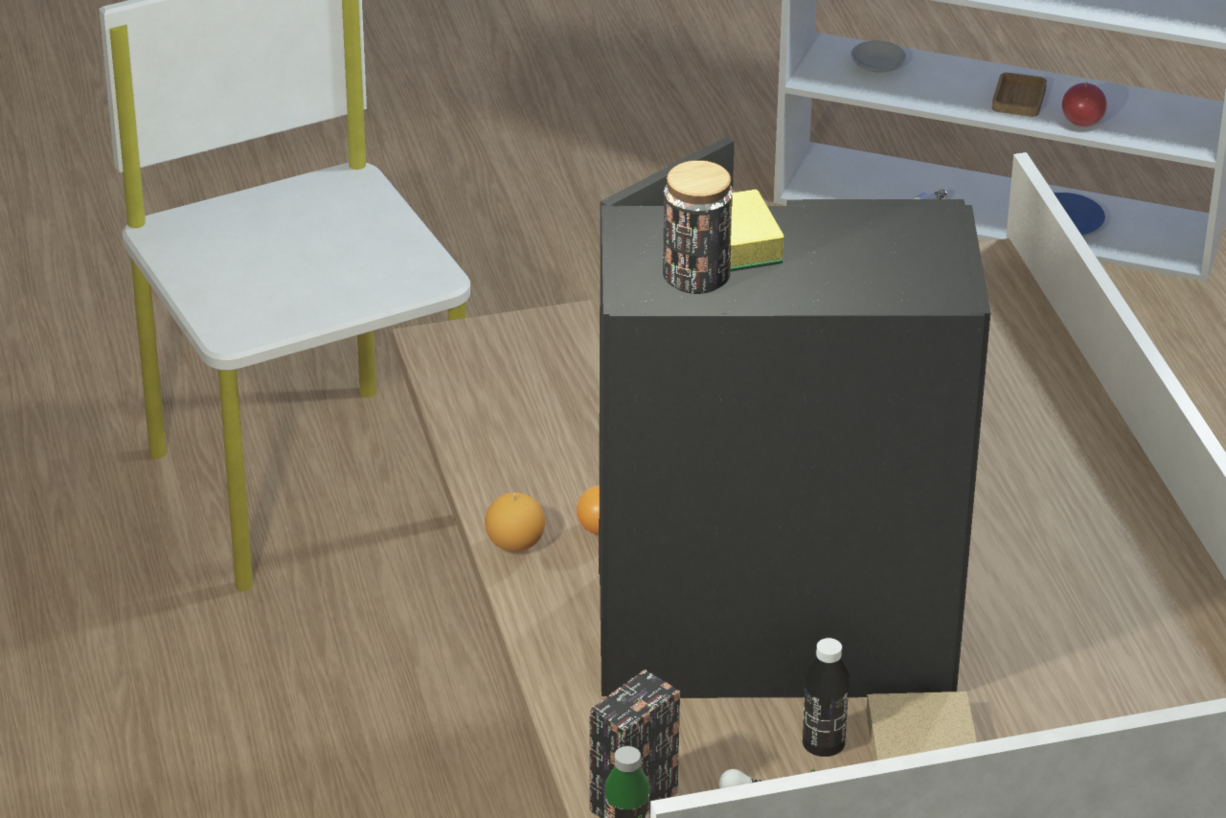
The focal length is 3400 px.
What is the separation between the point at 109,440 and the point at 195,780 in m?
0.85

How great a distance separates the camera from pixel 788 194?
626.4 cm

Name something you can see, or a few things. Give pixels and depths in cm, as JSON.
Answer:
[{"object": "box", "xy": [640, 728], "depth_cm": 400.7}, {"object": "sponge", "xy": [754, 233], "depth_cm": 398.7}]

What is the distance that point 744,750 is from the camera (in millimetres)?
4202

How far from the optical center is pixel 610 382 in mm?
3979

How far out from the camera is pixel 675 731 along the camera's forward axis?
407.2 centimetres

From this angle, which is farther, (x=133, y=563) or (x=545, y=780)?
(x=133, y=563)

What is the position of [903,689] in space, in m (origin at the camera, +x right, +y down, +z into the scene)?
(0.365, 0.352, 4.273)

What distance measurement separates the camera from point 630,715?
400.5 cm

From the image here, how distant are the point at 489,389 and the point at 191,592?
82.2 cm

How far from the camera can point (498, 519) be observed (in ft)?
14.65

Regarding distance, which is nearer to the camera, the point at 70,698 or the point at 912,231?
the point at 912,231

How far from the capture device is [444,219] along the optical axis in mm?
6214

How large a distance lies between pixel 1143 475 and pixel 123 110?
66.23 inches

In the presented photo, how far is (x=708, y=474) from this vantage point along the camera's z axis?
4063mm

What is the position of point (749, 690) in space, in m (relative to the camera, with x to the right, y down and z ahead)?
(0.171, 0.353, 4.271)

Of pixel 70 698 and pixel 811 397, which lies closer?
pixel 811 397

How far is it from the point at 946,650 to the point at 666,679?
1.154ft
